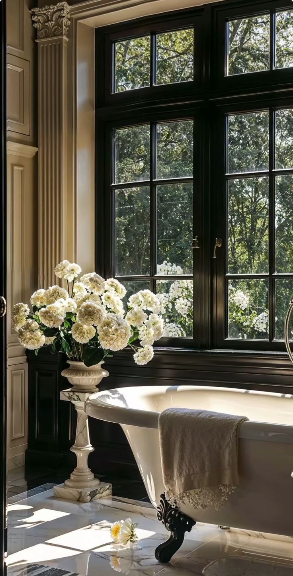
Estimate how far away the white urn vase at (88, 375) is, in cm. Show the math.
Opposite edges: (61, 373), (108, 376)
Real span ≈ 25.9 cm
Span in pixels = √((108 - 61)² + (376 - 373)²) = 47 px
Focal length ≈ 620 px
Distance = focal length · real span / span in pixels = 620 · 25.9 / 47 = 341.7 cm
